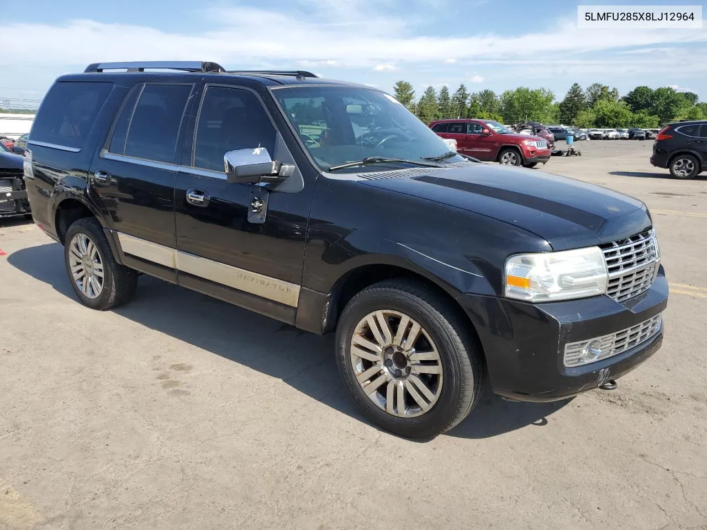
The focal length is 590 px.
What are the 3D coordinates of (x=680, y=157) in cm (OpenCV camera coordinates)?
(948, -313, 1700)

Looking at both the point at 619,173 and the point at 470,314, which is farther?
the point at 619,173

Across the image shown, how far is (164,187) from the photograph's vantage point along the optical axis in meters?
4.17

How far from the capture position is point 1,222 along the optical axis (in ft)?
30.9

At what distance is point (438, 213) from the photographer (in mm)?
2967

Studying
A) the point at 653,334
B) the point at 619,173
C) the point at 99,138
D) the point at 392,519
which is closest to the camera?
the point at 392,519

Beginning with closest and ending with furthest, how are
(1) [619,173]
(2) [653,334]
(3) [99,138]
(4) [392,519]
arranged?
(4) [392,519]
(2) [653,334]
(3) [99,138]
(1) [619,173]

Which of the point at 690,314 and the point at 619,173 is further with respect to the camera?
the point at 619,173

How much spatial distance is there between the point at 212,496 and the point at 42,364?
2077 mm

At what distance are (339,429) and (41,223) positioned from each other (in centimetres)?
397

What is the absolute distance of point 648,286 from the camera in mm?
3242

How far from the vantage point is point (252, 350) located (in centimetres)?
439

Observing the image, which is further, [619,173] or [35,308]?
[619,173]

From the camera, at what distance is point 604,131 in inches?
2606

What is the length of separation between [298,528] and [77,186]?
364cm

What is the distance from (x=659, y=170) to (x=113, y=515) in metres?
21.9

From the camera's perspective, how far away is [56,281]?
608 centimetres

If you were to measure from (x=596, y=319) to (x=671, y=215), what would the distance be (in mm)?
8817

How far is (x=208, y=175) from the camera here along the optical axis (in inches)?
154

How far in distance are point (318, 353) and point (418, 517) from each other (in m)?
1.90

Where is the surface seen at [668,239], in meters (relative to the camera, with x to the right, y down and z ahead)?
(4.39, -0.35, 8.17)

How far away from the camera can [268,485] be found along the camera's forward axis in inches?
111

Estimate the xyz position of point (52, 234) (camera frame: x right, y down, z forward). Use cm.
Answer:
(-284, -29, 554)
